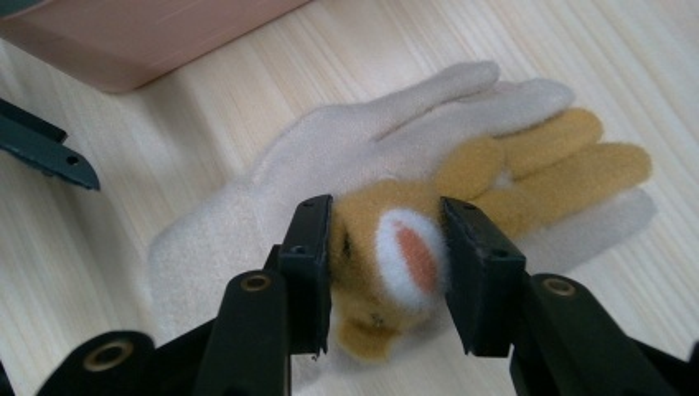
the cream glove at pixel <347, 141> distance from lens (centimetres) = 15.8
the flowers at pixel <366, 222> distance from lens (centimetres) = flowers not found
